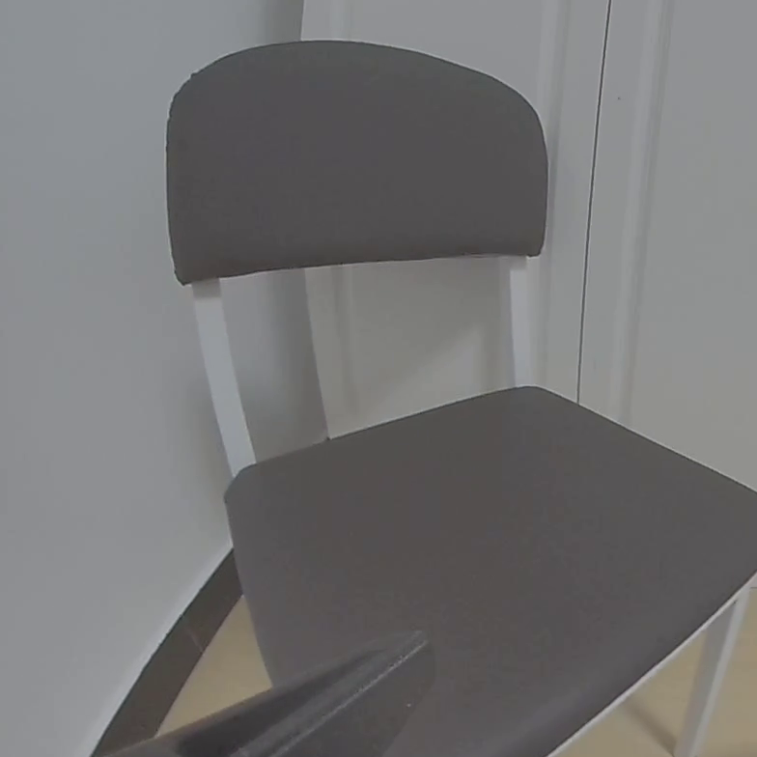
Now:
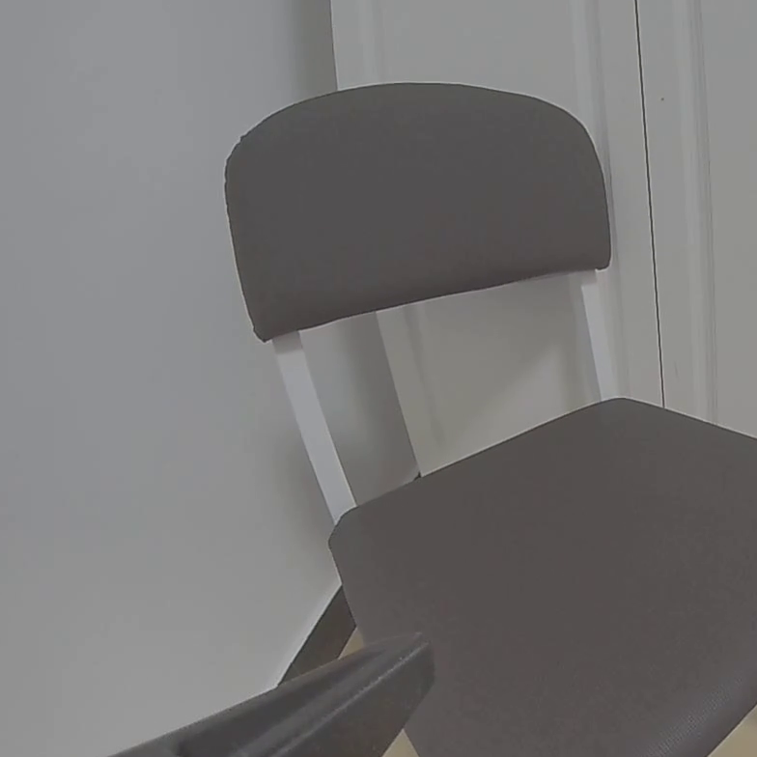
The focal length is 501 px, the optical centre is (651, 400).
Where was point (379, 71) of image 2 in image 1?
[345, 31]
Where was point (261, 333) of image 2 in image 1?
[181, 276]
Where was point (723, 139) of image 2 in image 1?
[673, 148]
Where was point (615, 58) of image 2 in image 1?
[581, 51]
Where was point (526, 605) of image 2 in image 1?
[408, 579]
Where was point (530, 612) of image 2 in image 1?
[410, 586]
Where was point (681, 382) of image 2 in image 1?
[597, 379]
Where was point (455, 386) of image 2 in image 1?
[373, 353]
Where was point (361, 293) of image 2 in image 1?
[288, 248]
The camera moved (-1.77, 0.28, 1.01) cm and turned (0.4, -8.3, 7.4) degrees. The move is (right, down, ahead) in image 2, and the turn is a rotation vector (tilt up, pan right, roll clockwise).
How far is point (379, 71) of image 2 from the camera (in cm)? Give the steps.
Match in image 1: (345, 31)
Lens distortion: too large to triangulate
Depth ≈ 51.7 cm
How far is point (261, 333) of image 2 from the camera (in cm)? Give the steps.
Match in image 1: (181, 276)
Lens distortion: too large to triangulate
Depth ≈ 35.0 cm
